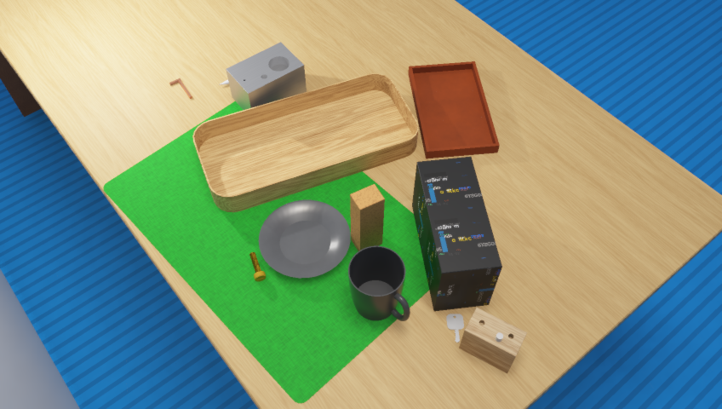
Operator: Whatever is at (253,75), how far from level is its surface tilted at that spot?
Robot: 0°.
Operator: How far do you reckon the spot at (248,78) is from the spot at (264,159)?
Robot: 0.156 m.
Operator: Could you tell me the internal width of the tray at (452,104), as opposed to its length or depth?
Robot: 0.124 m.
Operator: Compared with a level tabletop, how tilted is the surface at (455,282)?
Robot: 90°.
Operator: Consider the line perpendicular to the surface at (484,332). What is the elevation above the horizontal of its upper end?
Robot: 90°.
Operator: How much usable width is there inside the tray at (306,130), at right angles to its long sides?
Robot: 0.179 m.
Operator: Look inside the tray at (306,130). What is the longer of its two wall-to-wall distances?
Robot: 0.388 m.
